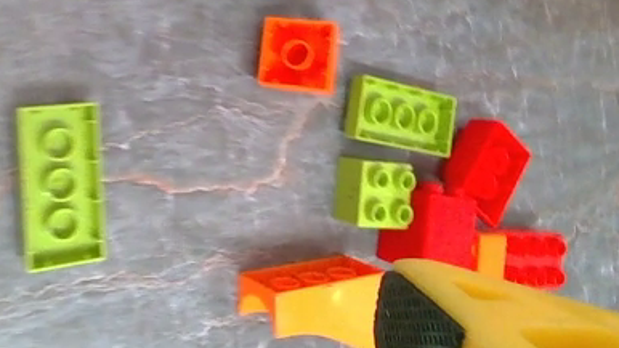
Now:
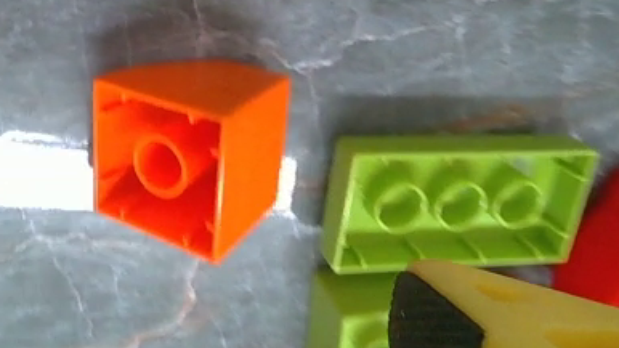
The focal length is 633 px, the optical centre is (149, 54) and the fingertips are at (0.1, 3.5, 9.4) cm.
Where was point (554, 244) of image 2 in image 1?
[444, 148]
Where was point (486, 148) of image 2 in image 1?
[413, 93]
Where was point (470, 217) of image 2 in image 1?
[410, 125]
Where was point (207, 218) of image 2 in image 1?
[321, 76]
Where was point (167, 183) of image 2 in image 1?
[299, 63]
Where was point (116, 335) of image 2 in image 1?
[245, 179]
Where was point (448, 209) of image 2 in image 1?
[400, 123]
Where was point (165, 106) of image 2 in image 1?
[304, 24]
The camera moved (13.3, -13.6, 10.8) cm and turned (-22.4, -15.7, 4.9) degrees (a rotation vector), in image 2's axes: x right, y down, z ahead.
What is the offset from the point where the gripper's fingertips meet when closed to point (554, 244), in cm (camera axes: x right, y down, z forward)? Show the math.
Match in image 1: (444, 148)
Lens distortion: small
Corrected for the turn = (444, 148) rotated by (22.4, 15.7, -4.9) degrees = (706, -152)
Disparity in y = -152 - 244 = -396 px
Pixels from centre = -152 - 54 = -206 px
Depth = (focal length * move down - pixels from centre * move ahead) / disparity = (633 * (-13.6) - (-206) * 10.8) / (-396) = (-8608.8 - (-2224.8)) / (-396) = -6384 / (-396) = 16.1 cm
Right of the camera = (x - centre x) * depth / focal length = (554 - 149) * 16.1 / 633 = 10.3 cm
Down from the camera = (y - centre y) * depth / focal length = (244 - 54) * 16.1 / 633 = 4.8 cm
From the fingertips = (right, down, depth) - fingertips = (10.3, 4.8, 16.1) - (0.1, 3.5, 9.4) = (10.2, 1.3, 6.7) cm
Between the fingers? no
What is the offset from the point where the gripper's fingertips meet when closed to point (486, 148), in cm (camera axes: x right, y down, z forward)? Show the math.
Match in image 1: (413, 93)
Lens distortion: small
Corrected for the turn = (413, 93) rotated by (22.4, 15.7, -4.9) degrees = (672, -219)
Disparity in y = -219 - 148 = -367 px
Pixels from centre = -219 - 54 = -273 px
Depth = (focal length * move down - pixels from centre * move ahead) / disparity = (633 * (-13.6) - (-273) * 10.8) / (-367) = (-8608.8 - (-2948.4)) / (-367) = -5660.4 / (-367) = 15.4 cm
Right of the camera = (x - centre x) * depth / focal length = (486 - 149) * 15.4 / 633 = 8.2 cm
Down from the camera = (y - centre y) * depth / focal length = (148 - 54) * 15.4 / 633 = 2.3 cm
From the fingertips = (right, down, depth) - fingertips = (8.2, 2.3, 15.4) - (0.1, 3.5, 9.4) = (8.1, -1.2, 6.0) cm
Between the fingers? no
